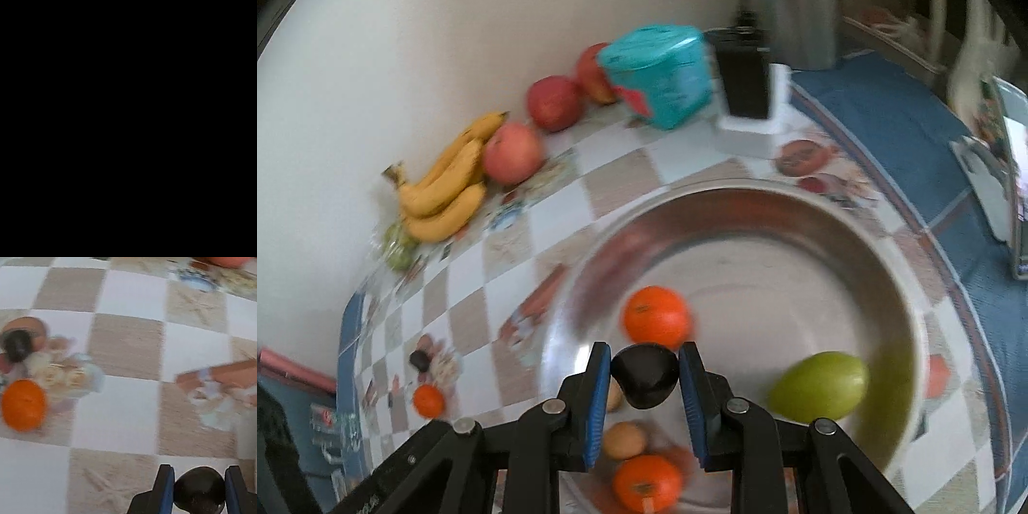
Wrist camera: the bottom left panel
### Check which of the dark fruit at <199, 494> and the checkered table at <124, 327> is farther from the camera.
The checkered table.

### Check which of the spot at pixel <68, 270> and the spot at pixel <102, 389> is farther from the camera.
The spot at pixel <68, 270>.

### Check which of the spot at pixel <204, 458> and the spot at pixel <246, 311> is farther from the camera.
The spot at pixel <246, 311>.

